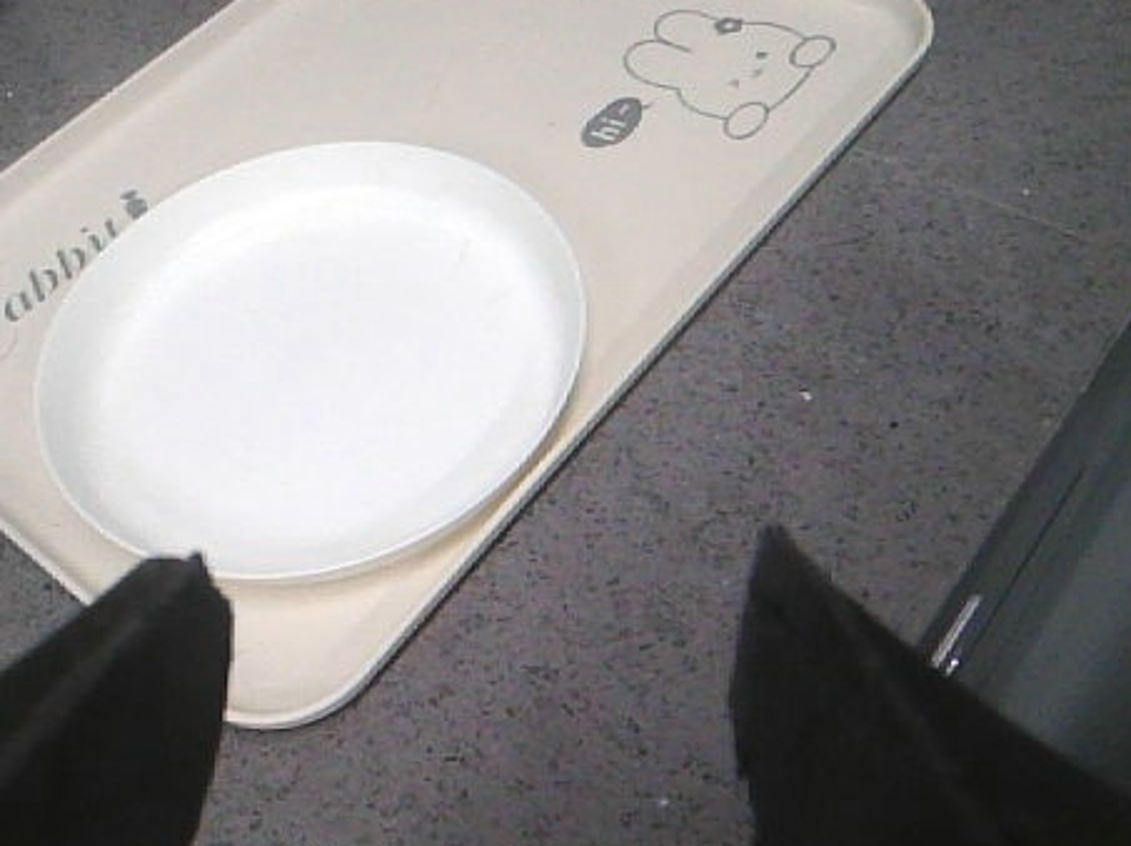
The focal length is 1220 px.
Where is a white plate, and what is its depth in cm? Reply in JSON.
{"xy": [320, 353], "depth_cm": 41.8}
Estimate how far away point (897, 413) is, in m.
0.378
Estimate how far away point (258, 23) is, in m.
0.548
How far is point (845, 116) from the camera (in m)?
0.460
